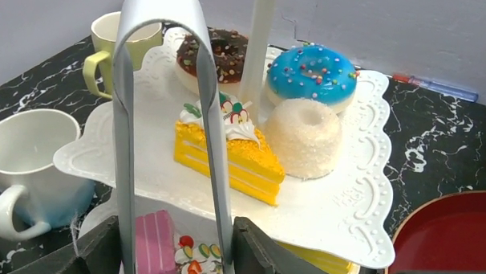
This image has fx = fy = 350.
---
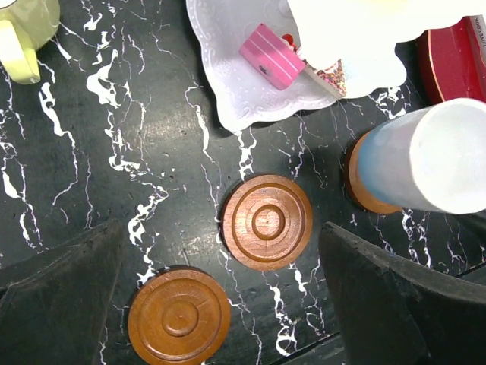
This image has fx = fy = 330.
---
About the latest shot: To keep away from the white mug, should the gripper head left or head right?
Left

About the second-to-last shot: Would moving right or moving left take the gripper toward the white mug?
Left

